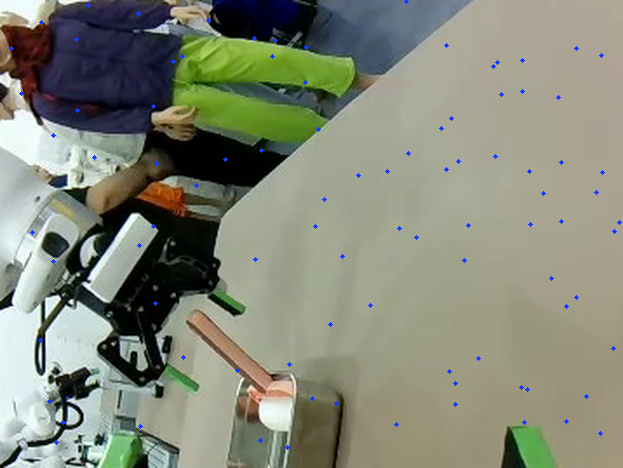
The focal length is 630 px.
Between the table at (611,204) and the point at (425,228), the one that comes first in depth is the table at (611,204).
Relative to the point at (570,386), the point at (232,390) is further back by 58 cm.
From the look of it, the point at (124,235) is 50 cm from the camera.
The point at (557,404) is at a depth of 35 cm.
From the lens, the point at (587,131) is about 39 cm away.
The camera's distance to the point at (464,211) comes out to 50 cm.
